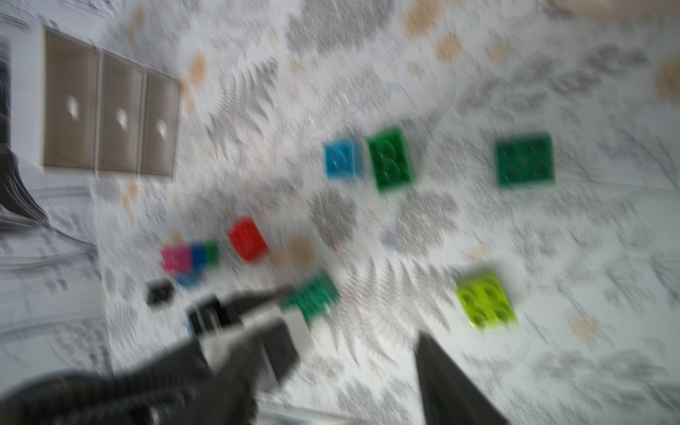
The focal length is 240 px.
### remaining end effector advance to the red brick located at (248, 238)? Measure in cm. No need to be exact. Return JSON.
{"answer_cm": 19}

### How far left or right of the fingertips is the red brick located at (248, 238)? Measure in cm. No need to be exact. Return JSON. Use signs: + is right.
{"right_cm": -11}

